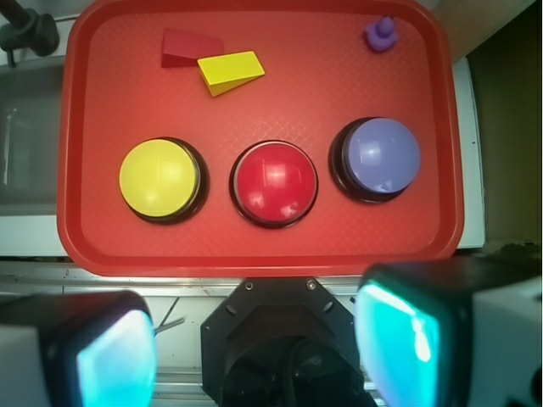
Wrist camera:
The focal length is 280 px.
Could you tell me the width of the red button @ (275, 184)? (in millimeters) Roughly 82 millimeters
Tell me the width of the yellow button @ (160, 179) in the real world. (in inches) Roughly 2.8 inches
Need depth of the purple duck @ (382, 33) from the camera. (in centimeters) Roughly 28.2 centimeters
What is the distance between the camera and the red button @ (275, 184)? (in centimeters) Roughly 25.7 centimeters
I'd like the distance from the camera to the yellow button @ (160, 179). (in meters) Roughly 0.253 meters
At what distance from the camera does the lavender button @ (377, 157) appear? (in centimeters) Roughly 25.9 centimeters
